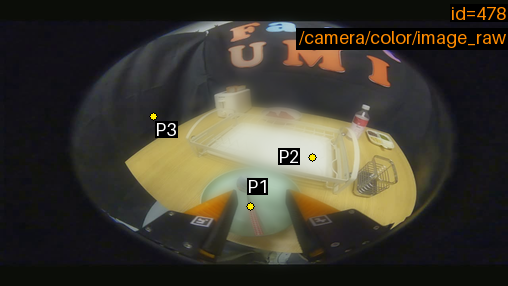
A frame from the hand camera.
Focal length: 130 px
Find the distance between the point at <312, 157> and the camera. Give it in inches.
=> About 14.5 inches.
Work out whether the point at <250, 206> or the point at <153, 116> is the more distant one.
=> The point at <153, 116>.
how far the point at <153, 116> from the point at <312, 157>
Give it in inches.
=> About 39.9 inches.
